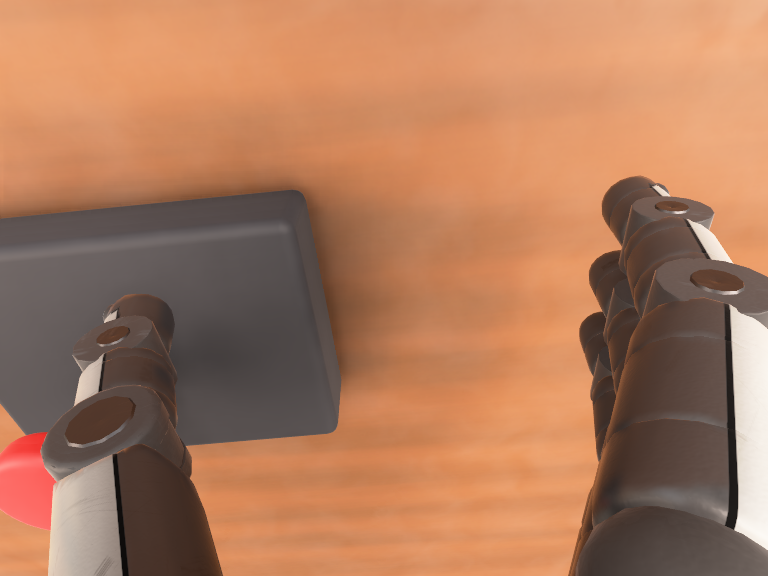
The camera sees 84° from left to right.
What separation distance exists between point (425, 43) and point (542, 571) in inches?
18.48

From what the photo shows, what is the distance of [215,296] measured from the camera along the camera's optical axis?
18.5cm

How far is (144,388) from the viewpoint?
9.2cm

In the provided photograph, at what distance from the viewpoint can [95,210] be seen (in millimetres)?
202

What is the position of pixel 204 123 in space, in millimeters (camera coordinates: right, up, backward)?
(-80, 74, -190)

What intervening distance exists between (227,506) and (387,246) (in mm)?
265

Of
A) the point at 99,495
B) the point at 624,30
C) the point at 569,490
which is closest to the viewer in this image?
the point at 99,495

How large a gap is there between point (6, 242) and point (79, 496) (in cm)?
15.9

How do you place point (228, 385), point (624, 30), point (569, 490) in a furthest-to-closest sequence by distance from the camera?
point (569, 490) > point (228, 385) > point (624, 30)

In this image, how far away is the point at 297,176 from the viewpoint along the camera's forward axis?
0.204 metres

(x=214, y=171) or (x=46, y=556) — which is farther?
(x=46, y=556)

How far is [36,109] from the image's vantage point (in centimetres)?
18.5

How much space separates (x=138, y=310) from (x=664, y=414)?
0.129 meters

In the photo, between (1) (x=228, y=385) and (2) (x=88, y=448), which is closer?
(2) (x=88, y=448)

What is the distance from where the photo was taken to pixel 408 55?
0.179 meters

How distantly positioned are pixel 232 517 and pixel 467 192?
32.3cm

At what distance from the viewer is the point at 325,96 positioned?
18.6 centimetres

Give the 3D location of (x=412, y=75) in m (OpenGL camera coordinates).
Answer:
(0.012, 0.091, -0.183)

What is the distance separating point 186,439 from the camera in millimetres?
234

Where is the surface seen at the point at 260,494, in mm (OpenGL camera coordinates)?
(-98, -164, -337)

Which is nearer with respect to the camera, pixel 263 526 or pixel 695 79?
pixel 695 79

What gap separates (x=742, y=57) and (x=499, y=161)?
0.355ft

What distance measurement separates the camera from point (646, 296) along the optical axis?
0.080 m
